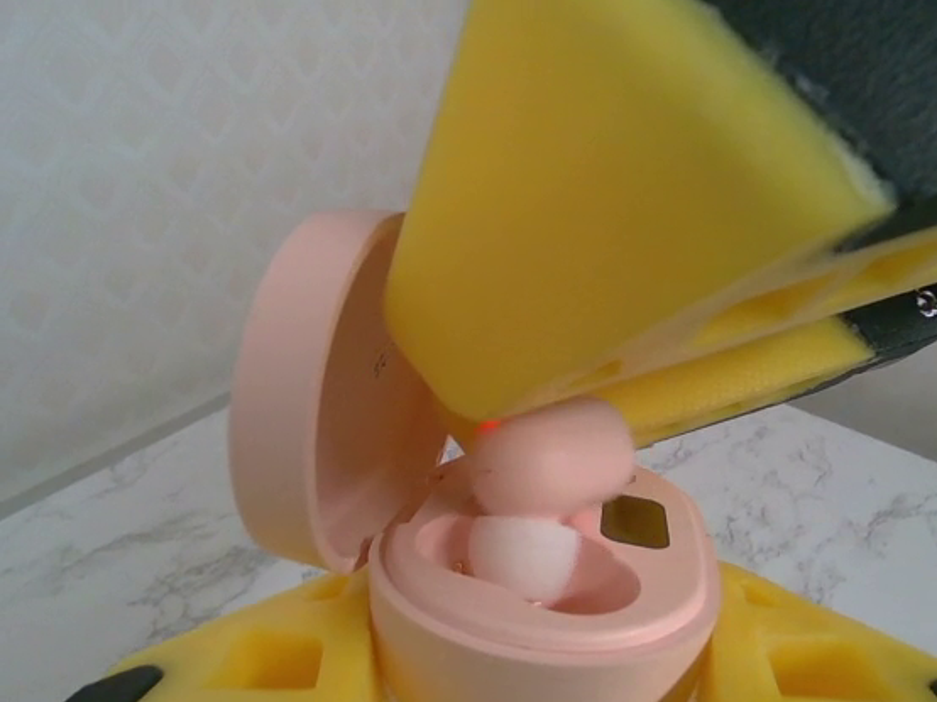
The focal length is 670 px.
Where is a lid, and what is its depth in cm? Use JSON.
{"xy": [335, 430], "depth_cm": 7.7}
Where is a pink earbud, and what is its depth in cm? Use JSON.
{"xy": [553, 460], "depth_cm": 6.6}
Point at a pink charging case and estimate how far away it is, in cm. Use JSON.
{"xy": [569, 684], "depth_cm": 5.8}
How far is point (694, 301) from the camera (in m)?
0.04
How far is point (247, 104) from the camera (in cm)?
52.4
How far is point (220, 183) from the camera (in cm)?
53.2
